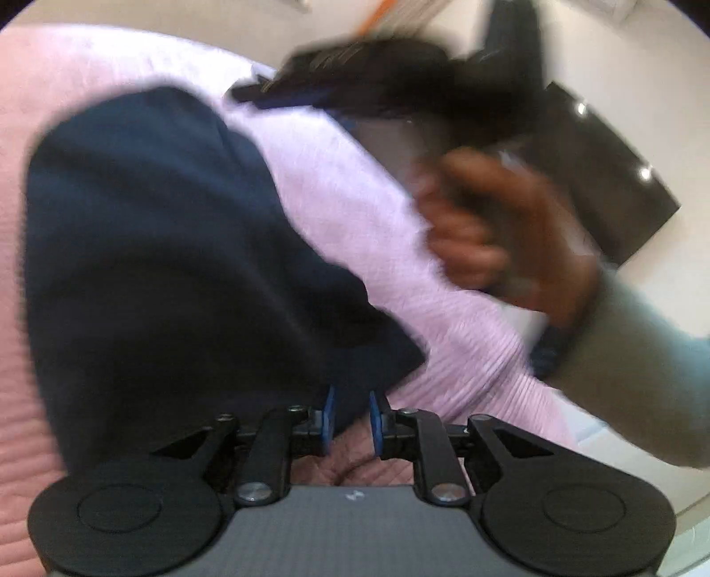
In terms of distance to the camera, between the spot at x=579, y=117 and the spot at x=175, y=507 the larger belongs to the spot at x=579, y=117.
The spot at x=192, y=65 has a depth from the camera of 26.6 inches.
Of the spot at x=464, y=446 and the spot at x=558, y=110, the one in front from the camera's view is the spot at x=464, y=446.
